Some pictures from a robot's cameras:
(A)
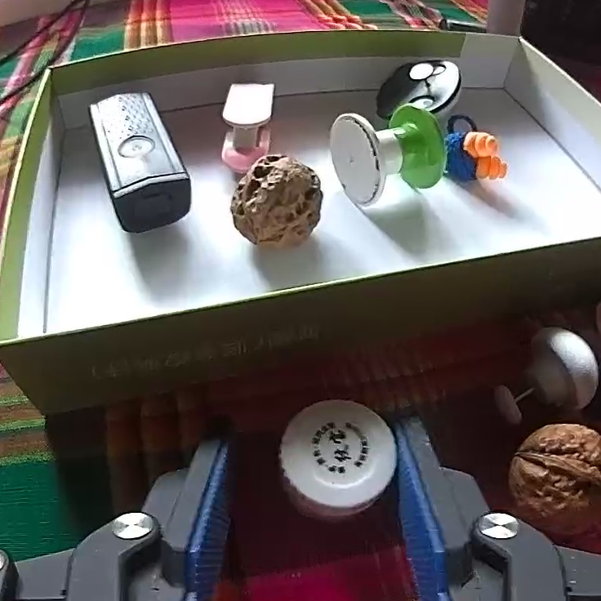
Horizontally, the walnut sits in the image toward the right.
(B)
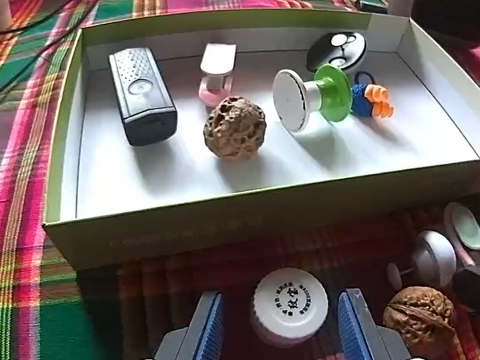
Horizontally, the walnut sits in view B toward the right.
